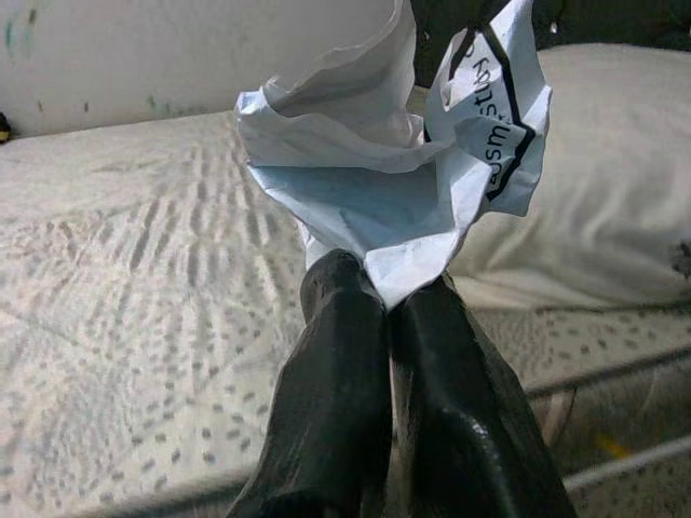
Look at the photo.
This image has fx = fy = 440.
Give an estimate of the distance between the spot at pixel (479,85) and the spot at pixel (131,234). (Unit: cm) 58.1
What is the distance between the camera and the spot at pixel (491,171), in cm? 8.6
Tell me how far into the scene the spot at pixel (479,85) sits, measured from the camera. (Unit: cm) 9.3
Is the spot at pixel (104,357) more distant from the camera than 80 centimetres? no
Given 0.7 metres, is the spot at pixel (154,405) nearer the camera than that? yes
